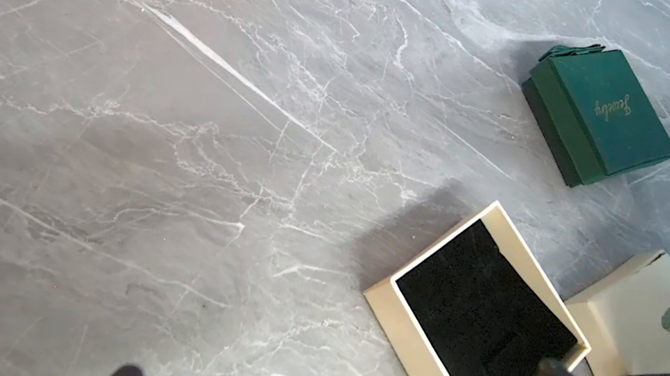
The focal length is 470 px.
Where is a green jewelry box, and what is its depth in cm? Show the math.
Pixel: (600, 124)
Edge pixels: (562, 46), (623, 172)
Span in pixels = √((623 - 562)² + (172 - 46)²) = 140 px
Actual span ≈ 9.4 cm
Distance from the camera = focal length · actual span / span in pixels = 470 · 9.4 / 140 = 31.6 cm
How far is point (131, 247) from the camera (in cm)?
21.4
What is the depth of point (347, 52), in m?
0.310
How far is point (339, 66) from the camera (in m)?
0.302
